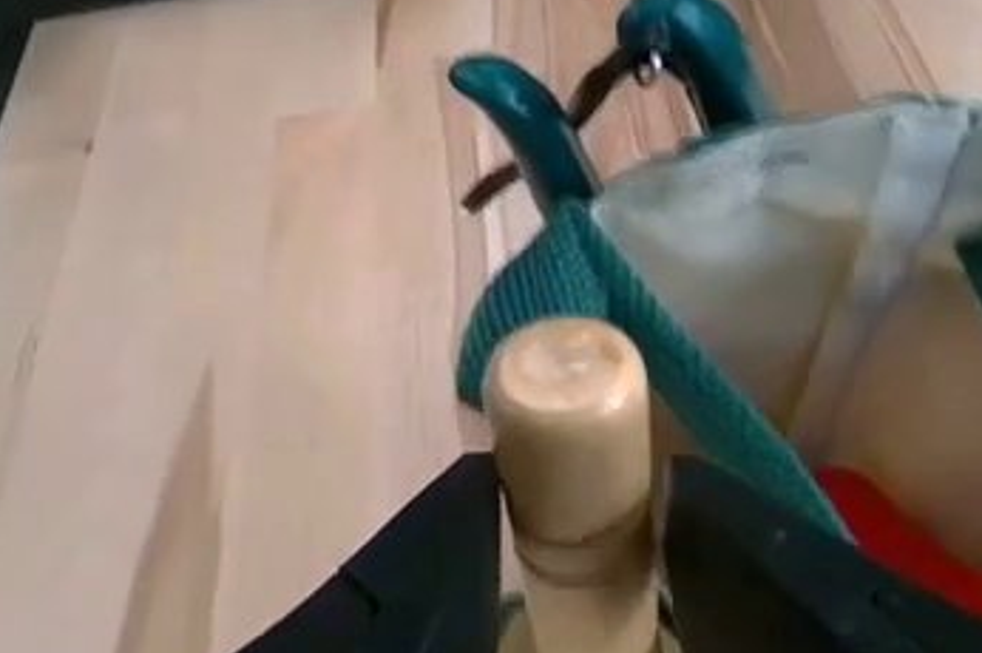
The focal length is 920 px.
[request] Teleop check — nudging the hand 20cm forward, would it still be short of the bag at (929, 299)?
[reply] No.
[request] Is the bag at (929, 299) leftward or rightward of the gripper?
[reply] right
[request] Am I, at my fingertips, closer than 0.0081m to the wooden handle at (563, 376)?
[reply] No.
